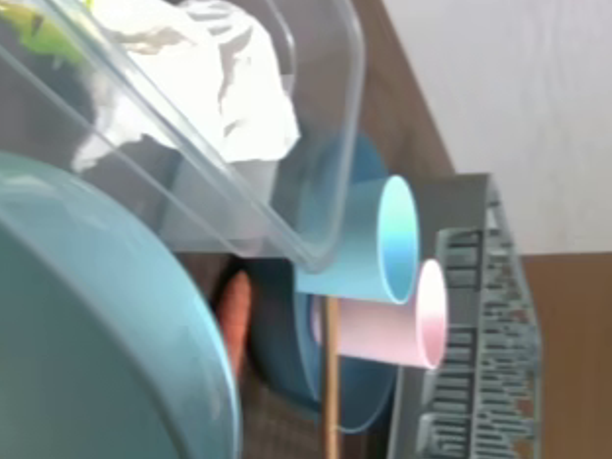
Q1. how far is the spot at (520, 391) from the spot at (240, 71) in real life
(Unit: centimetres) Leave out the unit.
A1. 74.9

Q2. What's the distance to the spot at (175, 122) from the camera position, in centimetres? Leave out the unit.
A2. 17.4

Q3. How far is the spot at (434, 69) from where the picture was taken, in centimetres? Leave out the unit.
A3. 75.7

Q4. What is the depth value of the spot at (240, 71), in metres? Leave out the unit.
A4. 0.283

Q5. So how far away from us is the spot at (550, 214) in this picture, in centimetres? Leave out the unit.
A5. 102.4

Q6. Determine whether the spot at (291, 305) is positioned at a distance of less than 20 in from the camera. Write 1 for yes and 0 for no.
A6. 1

